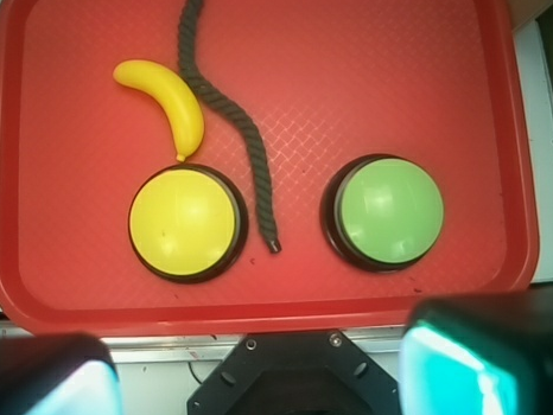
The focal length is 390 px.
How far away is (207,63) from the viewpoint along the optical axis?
0.316 meters

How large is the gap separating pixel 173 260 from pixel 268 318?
82mm

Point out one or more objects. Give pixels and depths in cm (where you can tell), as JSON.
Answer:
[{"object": "tray", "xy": [33, 272], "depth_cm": 29.2}, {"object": "rope", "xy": [226, 106]}, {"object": "banana", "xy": [167, 101], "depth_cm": 29.4}, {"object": "yellow button", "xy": [188, 222], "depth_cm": 26.2}, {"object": "green button", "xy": [389, 211], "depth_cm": 27.7}]

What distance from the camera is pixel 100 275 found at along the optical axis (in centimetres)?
29.4

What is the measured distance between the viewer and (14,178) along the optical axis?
11.72 inches

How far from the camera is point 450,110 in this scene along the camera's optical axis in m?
0.324

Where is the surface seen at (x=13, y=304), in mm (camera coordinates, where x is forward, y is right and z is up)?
(279, -198, -73)

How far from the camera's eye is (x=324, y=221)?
0.297 m

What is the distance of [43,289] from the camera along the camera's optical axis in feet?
0.956

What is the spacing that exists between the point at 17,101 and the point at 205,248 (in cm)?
20.4

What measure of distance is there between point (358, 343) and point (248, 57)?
242mm

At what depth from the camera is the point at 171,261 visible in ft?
0.855

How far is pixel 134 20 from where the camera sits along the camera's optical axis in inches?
12.53

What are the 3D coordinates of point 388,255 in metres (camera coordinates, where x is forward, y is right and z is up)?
(0.277, 0.079, -0.034)

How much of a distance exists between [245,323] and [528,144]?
0.265 metres
